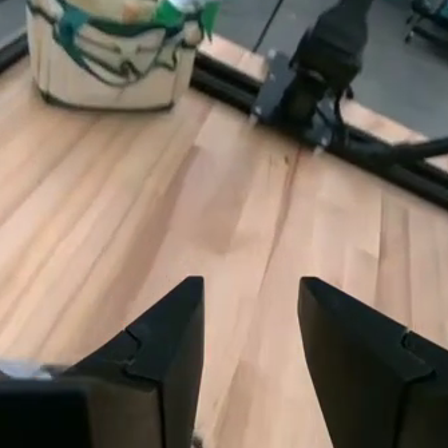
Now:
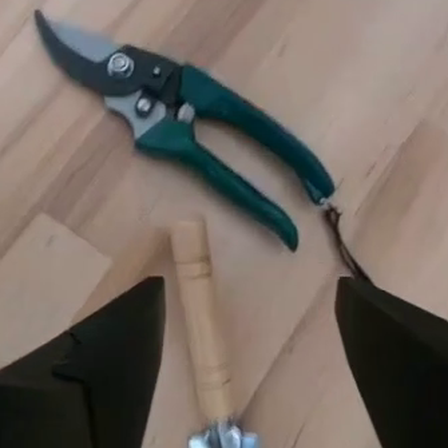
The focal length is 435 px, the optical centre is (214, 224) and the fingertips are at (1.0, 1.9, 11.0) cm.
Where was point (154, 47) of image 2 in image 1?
[62, 359]
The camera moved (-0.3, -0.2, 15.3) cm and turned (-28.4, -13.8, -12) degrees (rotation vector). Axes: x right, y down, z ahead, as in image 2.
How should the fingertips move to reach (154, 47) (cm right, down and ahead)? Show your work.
Match in image 1: (62, 359)
Lens distortion: small
With the camera's turn undone = (62, 359) rotated by (28.4, 13.8, 12) degrees = (174, 116)
Disparity in y = 116 - 47 = 69 px
Pixels from centre = 116 - 224 = -108 px
Depth = (focal length * move down - pixels from centre * move ahead) / disparity = (435 * (-0.2) - (-108) * 15.3) / 69 = (-87 - (-1652.4)) / 69 = 1565.4 / 69 = 22.7 cm
Right of the camera = (x - centre x) * depth / focal length = (154 - 214) * 22.7 / 435 = -3.1 cm
Down from the camera = (y - centre y) * depth / focal length = (47 - 224) * 22.7 / 435 = -9.2 cm
Offset = (right, down, depth) - fingertips = (-3.1, -9.2, 22.7) - (1.0, 1.9, 11.0) = (-4.1, -11.1, 11.7) cm
Would closing now pinch that exact spot? no
